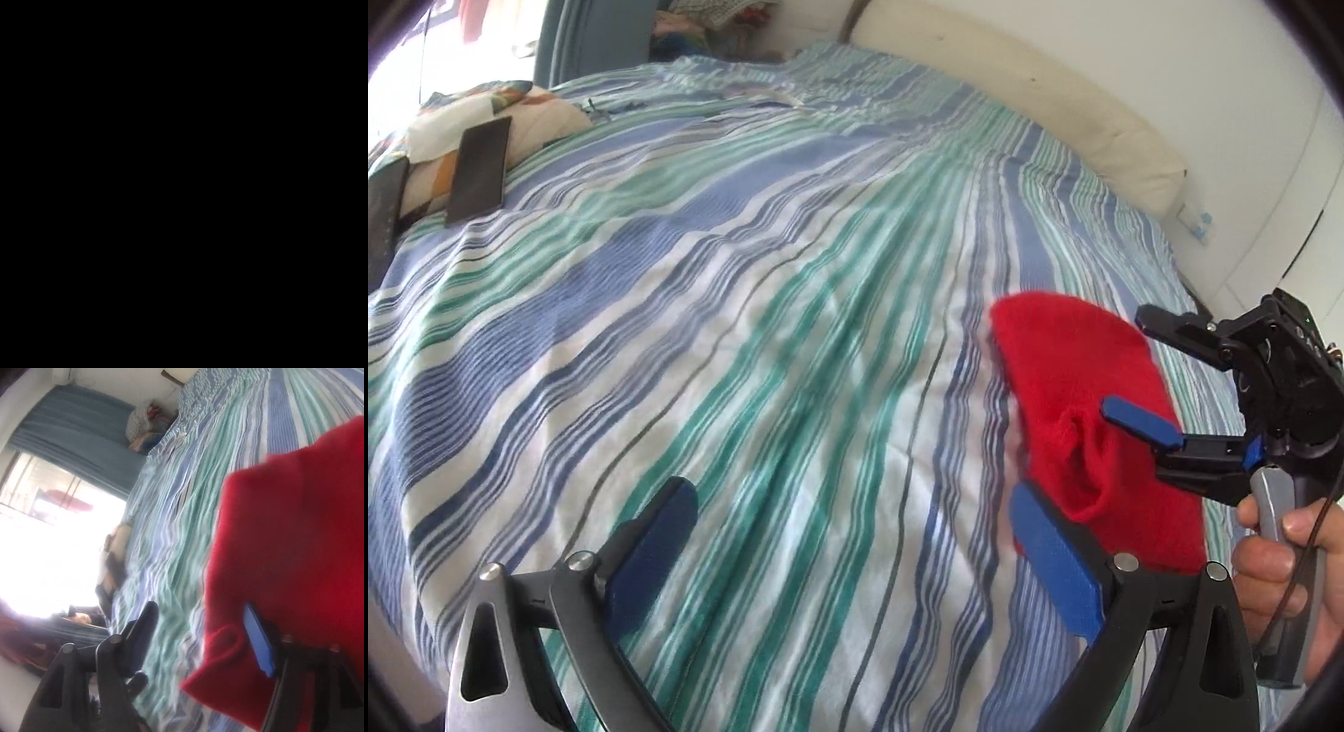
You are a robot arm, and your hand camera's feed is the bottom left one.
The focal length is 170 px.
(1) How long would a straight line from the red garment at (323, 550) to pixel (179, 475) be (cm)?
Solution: about 41.6 cm
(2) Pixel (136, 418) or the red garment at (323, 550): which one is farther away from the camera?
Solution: pixel (136, 418)
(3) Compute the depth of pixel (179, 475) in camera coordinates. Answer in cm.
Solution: about 44.0 cm
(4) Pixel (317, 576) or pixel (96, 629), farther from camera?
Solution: pixel (96, 629)
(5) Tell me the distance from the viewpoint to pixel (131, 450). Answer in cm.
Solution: about 160.7 cm
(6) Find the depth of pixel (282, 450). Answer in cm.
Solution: about 16.4 cm
